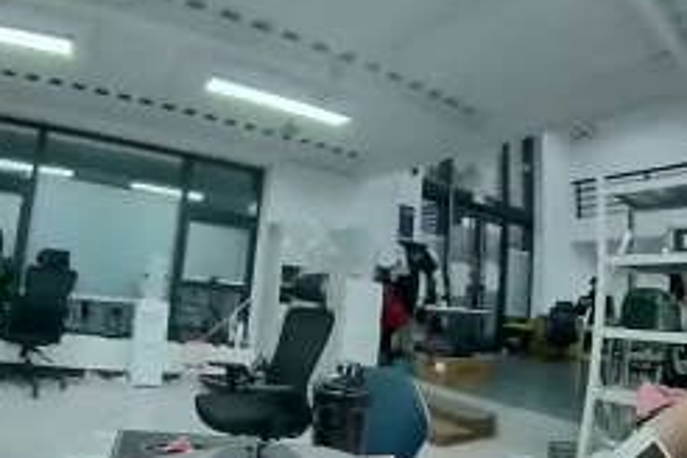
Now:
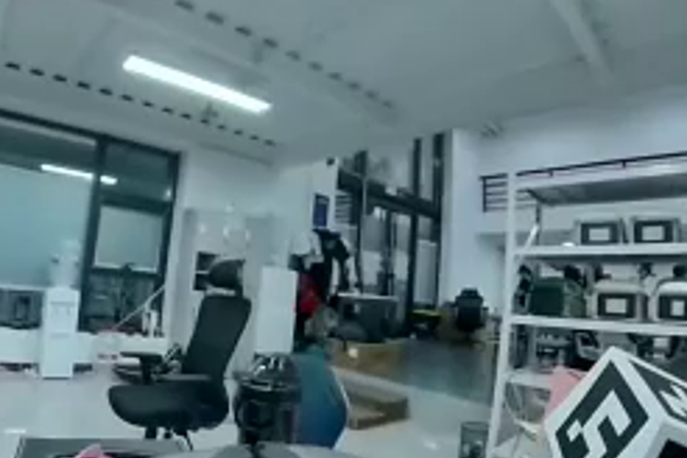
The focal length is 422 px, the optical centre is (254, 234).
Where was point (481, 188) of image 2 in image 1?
[574, 193]
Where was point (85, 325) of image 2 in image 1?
[174, 335]
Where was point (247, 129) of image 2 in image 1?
[329, 142]
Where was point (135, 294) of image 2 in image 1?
[222, 306]
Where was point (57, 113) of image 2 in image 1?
[145, 134]
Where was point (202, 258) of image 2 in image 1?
[287, 271]
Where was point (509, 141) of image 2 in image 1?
[601, 142]
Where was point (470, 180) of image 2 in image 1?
[562, 185]
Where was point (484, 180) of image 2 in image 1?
[577, 184]
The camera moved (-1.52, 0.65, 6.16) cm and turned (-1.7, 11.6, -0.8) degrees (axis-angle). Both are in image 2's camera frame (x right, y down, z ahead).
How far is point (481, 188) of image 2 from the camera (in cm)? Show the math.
In image 1: (574, 193)
Lens distortion: too large to triangulate
Estimated depth ~ 689.7 cm
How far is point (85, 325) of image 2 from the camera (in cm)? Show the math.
In image 1: (174, 335)
Lens distortion: too large to triangulate
Estimated depth ~ 441.6 cm
